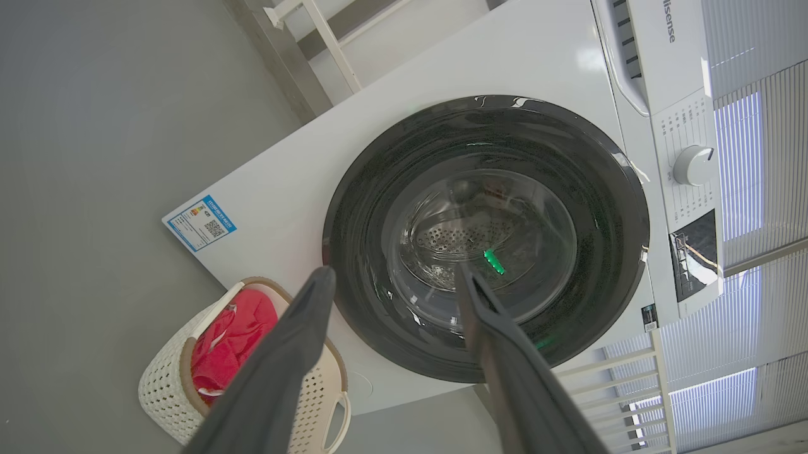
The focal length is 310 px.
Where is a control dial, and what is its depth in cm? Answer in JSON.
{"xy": [692, 165], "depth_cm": 38.0}
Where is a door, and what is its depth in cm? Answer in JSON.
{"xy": [379, 190], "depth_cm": 41.6}
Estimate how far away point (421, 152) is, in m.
0.392
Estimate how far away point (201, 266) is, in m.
0.532
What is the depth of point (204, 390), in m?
0.350
